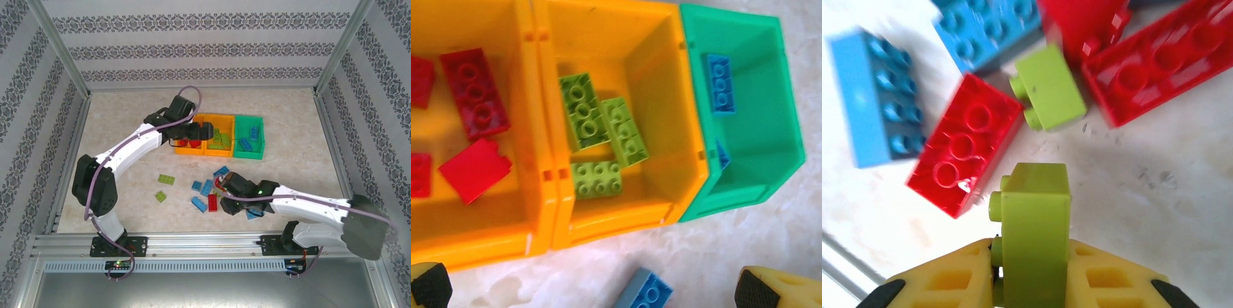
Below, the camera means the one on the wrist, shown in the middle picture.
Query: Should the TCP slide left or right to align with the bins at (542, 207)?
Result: left
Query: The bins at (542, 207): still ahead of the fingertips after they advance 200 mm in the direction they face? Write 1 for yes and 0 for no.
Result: 0
